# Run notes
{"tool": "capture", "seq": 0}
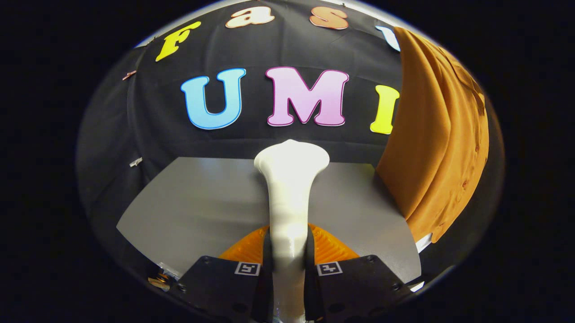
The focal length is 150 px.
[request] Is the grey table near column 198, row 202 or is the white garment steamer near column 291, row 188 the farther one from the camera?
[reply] the grey table
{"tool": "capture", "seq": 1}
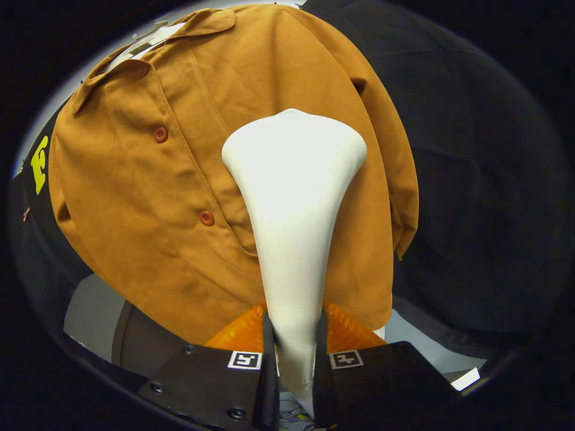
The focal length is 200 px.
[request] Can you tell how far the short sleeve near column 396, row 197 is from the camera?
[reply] approximately 23.4 centimeters
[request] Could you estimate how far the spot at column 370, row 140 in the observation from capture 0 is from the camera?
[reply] approximately 72.1 centimeters
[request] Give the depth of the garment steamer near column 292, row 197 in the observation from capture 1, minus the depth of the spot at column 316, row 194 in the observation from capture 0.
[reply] -12.0 centimeters
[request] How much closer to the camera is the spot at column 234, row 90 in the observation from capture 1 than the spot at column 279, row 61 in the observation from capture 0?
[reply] 33.0 centimeters
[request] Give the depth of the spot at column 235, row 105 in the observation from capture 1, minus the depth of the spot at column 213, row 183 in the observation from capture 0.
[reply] -12.3 centimeters
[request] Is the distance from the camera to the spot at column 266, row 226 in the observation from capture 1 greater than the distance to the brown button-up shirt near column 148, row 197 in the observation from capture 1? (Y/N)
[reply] N
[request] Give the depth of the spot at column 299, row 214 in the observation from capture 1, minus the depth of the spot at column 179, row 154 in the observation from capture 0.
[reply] -54.6 centimeters
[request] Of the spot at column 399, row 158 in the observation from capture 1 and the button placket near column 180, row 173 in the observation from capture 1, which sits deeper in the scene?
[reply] the spot at column 399, row 158 in the observation from capture 1
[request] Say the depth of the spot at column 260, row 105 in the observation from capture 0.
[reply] approximately 57.1 centimeters
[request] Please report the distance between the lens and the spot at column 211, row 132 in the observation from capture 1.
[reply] approximately 14.0 centimeters
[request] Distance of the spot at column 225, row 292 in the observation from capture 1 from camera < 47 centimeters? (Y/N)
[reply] Y
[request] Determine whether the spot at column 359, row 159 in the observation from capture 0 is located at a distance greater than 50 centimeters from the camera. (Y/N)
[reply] Y
